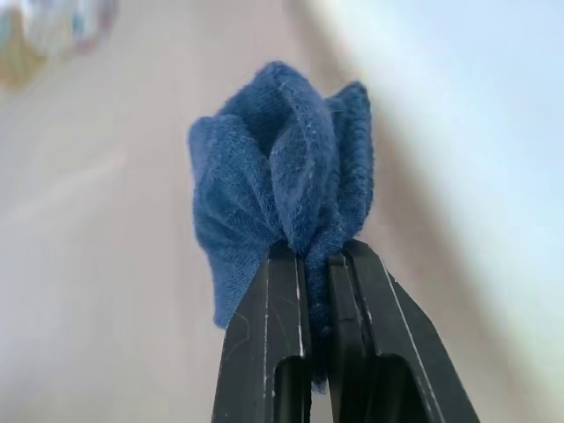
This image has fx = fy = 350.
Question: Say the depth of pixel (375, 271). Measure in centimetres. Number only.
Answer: 7.3

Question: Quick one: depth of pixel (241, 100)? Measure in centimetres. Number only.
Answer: 11.0

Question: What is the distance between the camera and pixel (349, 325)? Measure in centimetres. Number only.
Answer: 6.4

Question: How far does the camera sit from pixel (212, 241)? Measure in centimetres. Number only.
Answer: 12.3

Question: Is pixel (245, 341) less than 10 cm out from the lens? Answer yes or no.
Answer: Yes.

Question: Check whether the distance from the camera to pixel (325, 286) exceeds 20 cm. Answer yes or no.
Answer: No.

